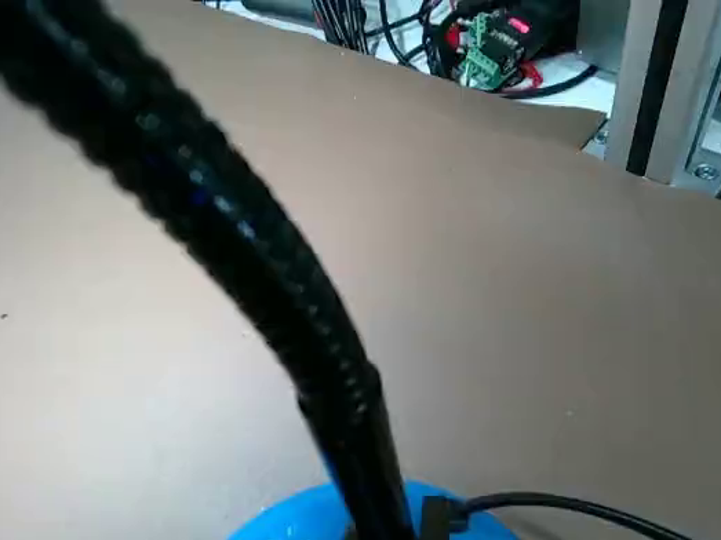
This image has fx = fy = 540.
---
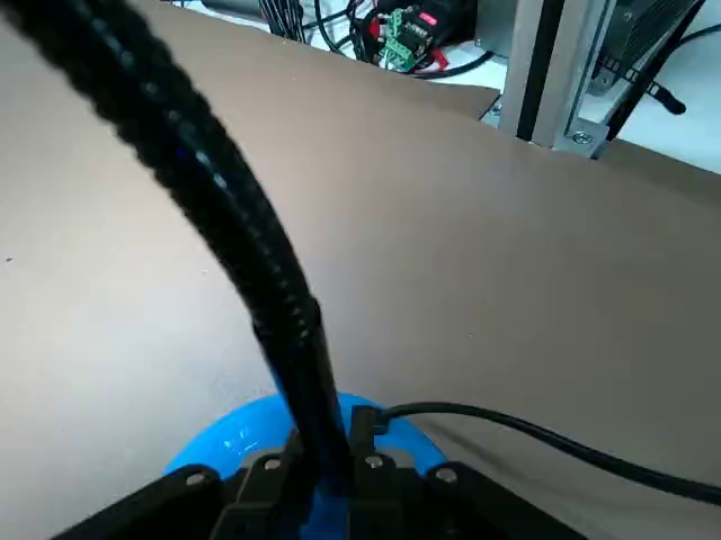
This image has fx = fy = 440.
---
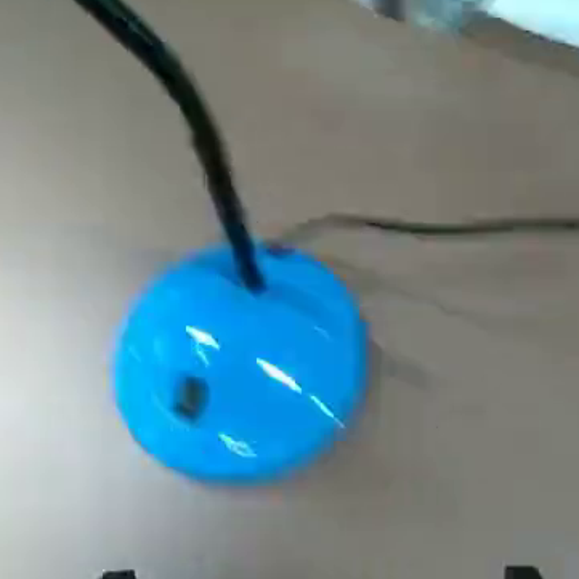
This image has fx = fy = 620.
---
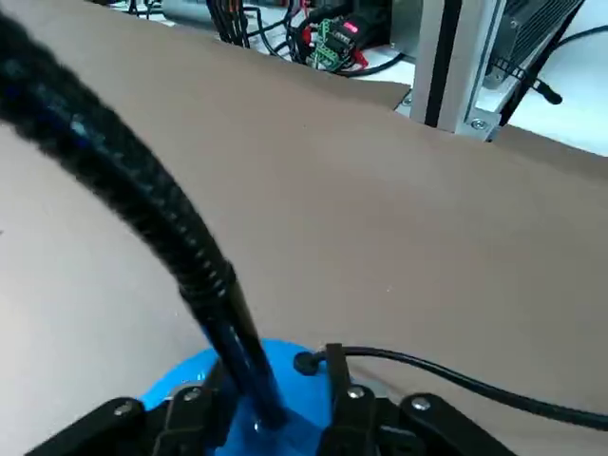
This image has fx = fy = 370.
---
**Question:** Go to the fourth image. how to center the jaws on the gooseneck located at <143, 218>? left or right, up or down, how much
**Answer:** left: 15 millimetres, up: 68 millimetres

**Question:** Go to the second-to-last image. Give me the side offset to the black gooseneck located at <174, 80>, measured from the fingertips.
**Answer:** left: 59 millimetres

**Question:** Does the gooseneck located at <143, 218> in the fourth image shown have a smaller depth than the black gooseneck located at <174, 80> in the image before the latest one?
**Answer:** yes

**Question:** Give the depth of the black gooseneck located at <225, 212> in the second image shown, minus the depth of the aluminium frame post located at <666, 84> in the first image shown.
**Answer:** -182 millimetres

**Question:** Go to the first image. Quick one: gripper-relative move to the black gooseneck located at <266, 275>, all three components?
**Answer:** left: 8 millimetres, up: 72 millimetres, back: 95 millimetres

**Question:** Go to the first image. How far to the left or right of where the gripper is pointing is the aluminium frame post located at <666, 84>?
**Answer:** right: 111 millimetres

